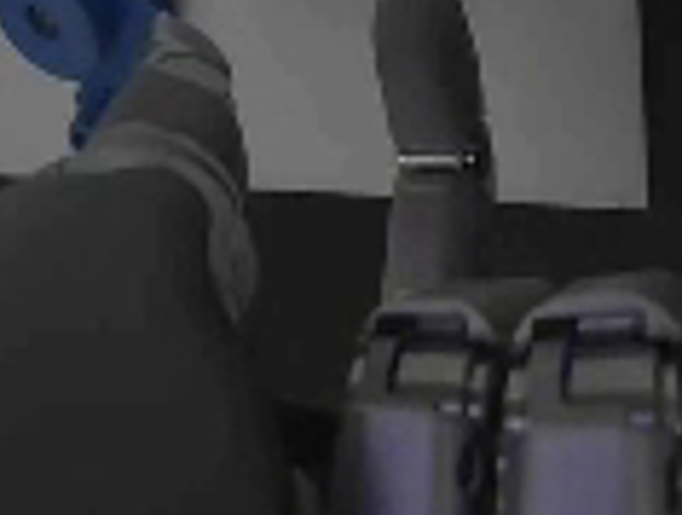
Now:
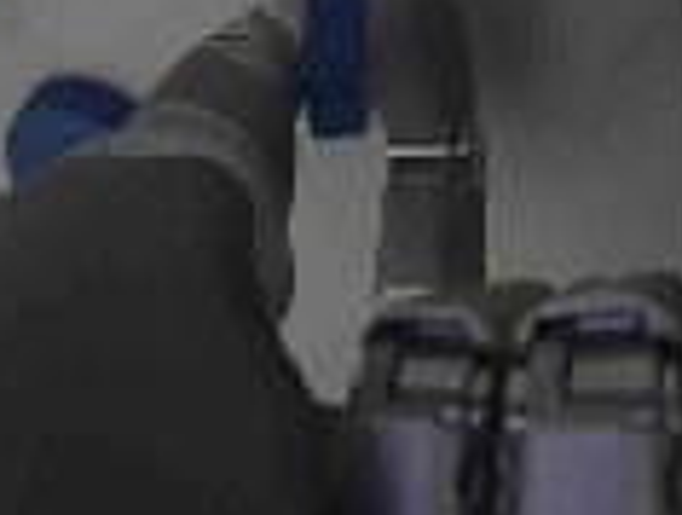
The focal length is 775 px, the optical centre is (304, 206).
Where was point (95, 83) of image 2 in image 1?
out of view
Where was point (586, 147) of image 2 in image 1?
out of view
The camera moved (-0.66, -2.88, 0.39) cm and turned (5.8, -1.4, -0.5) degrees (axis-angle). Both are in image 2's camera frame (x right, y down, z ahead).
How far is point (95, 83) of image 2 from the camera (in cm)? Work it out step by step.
In image 1: out of view, so can't triangulate
Estimated depth ≈ 18.4 cm
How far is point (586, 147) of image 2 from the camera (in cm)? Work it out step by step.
In image 1: out of view, so can't triangulate
Estimated depth ≈ 14.1 cm
